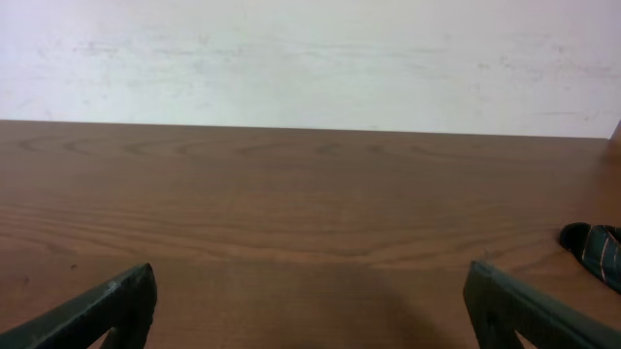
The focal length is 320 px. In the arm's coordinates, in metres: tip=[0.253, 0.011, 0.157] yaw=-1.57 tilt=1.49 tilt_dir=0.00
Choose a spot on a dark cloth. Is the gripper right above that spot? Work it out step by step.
Dark cloth: at (589, 240)
Spot straight below the gripper: below the image
Offset right in the image ≈ 0.284 m
Offset up in the image ≈ 0.180 m
Image right, in the arm's axes = (cos(yaw), sin(yaw)) = (cos(-1.57), sin(-1.57)) = (0.001, -1.000)
Image up, in the arm's axes = (-sin(yaw), cos(yaw)) = (1.000, 0.001)
Move = offset right × image right + offset up × image up = 0.284 × (0.001, -1.000) + 0.180 × (1.000, 0.001) = (0.180, -0.284) m
Target = tip + move = (0.253, 0.011) + (0.180, -0.284) = (0.433, -0.273) m
Distance to move = √(0.180² + (-0.284)²) = 0.336 m
Lined up (within 0.02 m)? 0.336 ≥ 0.02, so no
